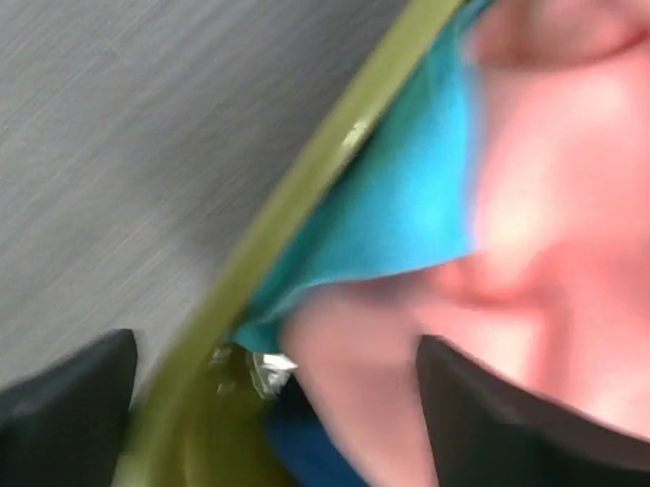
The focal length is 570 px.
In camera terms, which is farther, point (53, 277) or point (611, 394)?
point (53, 277)

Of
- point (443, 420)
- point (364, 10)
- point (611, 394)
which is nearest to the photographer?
point (443, 420)

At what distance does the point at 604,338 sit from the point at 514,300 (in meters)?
0.023

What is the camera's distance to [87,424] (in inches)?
4.07

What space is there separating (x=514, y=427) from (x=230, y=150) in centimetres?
23.6

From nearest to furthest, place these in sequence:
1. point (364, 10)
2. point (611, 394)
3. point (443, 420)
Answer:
point (443, 420) → point (611, 394) → point (364, 10)

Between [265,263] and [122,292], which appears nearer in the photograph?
[265,263]

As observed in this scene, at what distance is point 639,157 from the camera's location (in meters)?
0.145

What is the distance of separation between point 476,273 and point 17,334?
0.873 ft

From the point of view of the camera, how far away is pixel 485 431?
9.6cm

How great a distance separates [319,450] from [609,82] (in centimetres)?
14.2

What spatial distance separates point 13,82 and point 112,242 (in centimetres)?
9.7

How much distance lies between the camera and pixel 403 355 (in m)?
0.159

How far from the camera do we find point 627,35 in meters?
0.142

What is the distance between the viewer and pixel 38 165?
0.960 ft

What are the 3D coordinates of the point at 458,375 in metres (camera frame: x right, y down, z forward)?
(0.026, 0.026, 0.112)

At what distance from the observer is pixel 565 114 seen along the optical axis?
5.74 inches

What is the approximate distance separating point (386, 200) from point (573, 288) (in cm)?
5.3

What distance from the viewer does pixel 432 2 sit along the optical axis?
12.9 cm

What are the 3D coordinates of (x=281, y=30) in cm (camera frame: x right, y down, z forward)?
(-2.2, -10.7, 28.8)

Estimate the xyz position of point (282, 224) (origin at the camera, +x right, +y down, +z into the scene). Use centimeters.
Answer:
(-1.0, -0.4, 13.1)

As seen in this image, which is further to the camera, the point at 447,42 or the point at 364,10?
the point at 364,10

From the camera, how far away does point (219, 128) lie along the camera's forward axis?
293 mm
